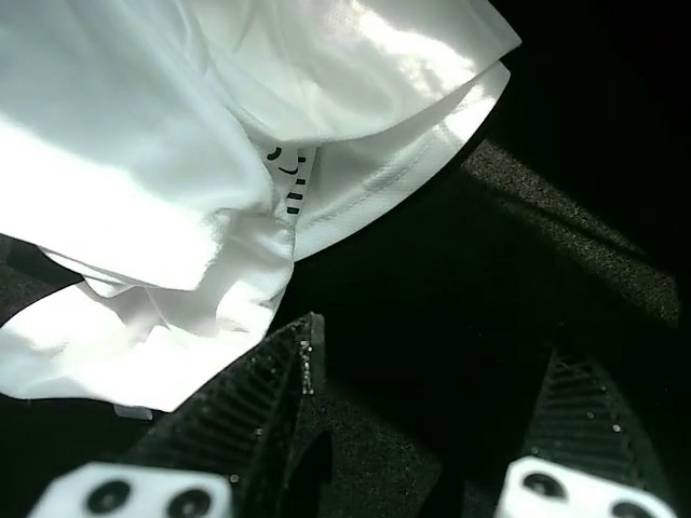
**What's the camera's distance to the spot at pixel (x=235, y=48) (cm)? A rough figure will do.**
That's 20 cm.

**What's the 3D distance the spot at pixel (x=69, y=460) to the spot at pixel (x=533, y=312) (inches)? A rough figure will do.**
Straight line: 9 in.

